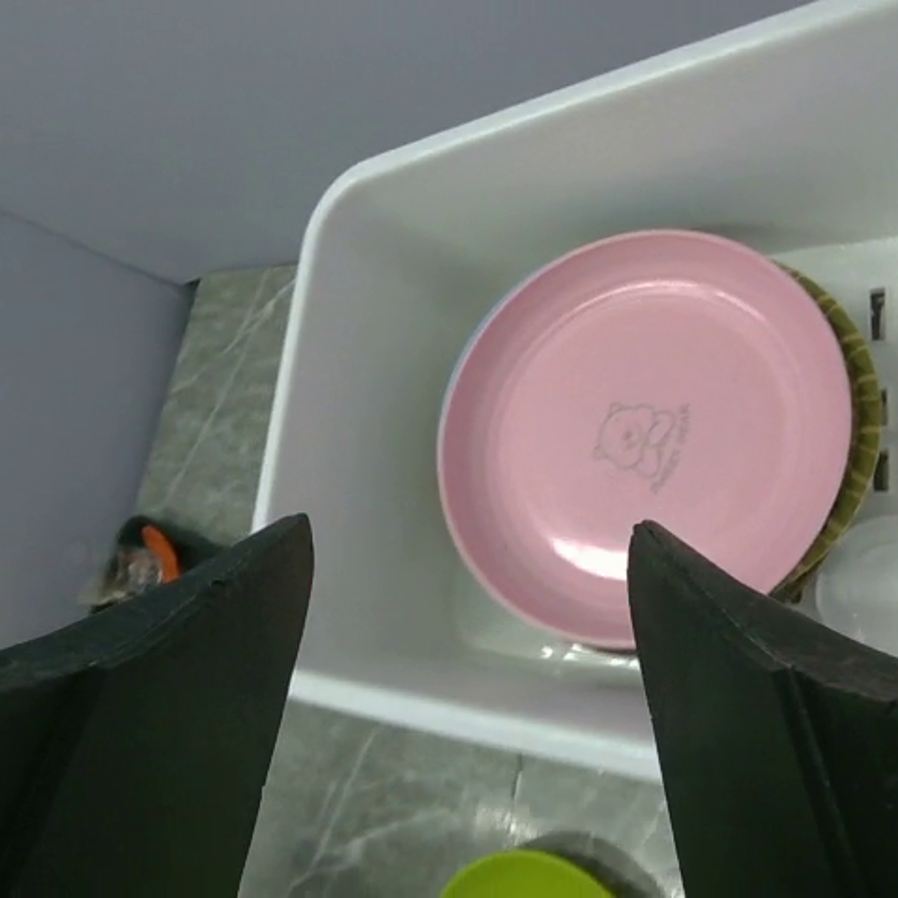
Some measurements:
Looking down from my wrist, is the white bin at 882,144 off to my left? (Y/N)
N

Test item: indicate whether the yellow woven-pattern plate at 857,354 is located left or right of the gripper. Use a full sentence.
With respect to the fingers, the yellow woven-pattern plate at 857,354 is located on the right.

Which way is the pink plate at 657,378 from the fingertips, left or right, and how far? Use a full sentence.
The lateral move that lines the hand up with the pink plate at 657,378 is 85 mm to the right.

